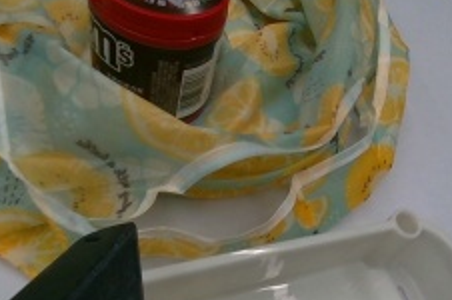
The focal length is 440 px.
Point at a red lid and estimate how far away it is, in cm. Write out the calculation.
Position in the image: (165, 9)
Edges: (93, 12), (227, 12)
Size in pixels = 227 - 93 = 134 px
Actual size: about 5.8 cm
Distance from the camera = focal length * actual size / size in pixels = 440 * 5.8 / 134 = 19.0 cm
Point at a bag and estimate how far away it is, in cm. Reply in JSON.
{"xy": [65, 159], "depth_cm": 18.3}
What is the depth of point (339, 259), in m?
0.224
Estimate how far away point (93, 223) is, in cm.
17.6
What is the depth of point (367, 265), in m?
0.241
